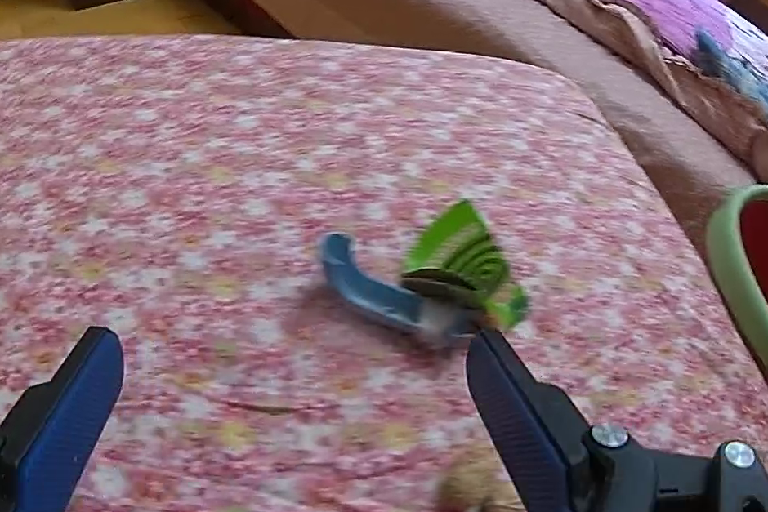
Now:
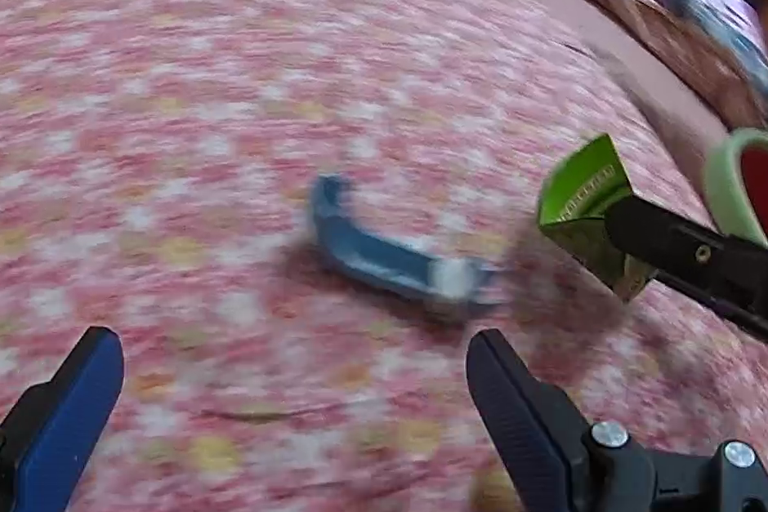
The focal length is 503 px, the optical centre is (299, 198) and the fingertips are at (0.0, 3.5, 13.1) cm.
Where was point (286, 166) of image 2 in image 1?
[310, 225]
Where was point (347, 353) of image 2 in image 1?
[346, 368]
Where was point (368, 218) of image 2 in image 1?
[374, 267]
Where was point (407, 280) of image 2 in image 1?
[398, 316]
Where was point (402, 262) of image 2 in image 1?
[396, 302]
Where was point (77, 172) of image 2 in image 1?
[145, 222]
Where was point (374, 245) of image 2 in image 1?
[375, 288]
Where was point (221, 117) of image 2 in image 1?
[261, 184]
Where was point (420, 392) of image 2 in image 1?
[401, 402]
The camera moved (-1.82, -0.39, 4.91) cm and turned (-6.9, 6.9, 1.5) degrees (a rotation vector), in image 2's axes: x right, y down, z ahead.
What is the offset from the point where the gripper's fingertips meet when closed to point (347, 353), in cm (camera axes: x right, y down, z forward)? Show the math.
Same point in image 1: (346, 368)
Lens distortion: small
With the camera's turn undone = (346, 368) rotated by (6.9, -6.9, -1.5) degrees = (288, 302)
Shift in x = 288 - 347 = -59 px
Pixels from centre = 288 - 299 = -11 px
Depth = (focal length · move right - pixels from centre · move ahead) / shift = (503 · (-1.82) - (-11) · 4.91) / (-59) = (-915.46 - (-54.01)) / (-59) = -861.45 / (-59) = 14.6 cm
Right of the camera ≈ 1.5 cm
Down from the camera ≈ 4.7 cm
Offset = (right, down, depth) - fingertips = (1.5, 4.7, 14.6) - (0.0, 3.5, 13.1) = (1.5, 1.2, 1.5) cm
Between the fingers? maybe
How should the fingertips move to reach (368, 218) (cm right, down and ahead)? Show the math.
Same point in image 1: (374, 267)
Lens distortion: small
With the camera's turn undone = (374, 267) rotated by (6.9, -6.9, -1.5) degrees = (313, 204)
Shift in x = 313 - 368 = -55 px
Pixels from centre = 313 - 299 = 14 px
Depth = (focal length · move right - pixels from centre · move ahead) / shift = (503 · (-1.82) - 14 · 4.91) / (-55) = (-915.46 - 68.74) / (-55) = -984.2 / (-55) = 17.9 cm
Right of the camera = (x - centre x) · depth / focal length = (368 - 299) · 17.9 / 503 = 2.5 cm
Down from the camera = (y - centre y) · depth / focal length = (218 - 198) · 17.9 / 503 = 0.7 cm
Offset = (right, down, depth) - fingertips = (2.5, 0.7, 17.9) - (0.0, 3.5, 13.1) = (2.5, -2.8, 4.8) cm
Between the fingers? no
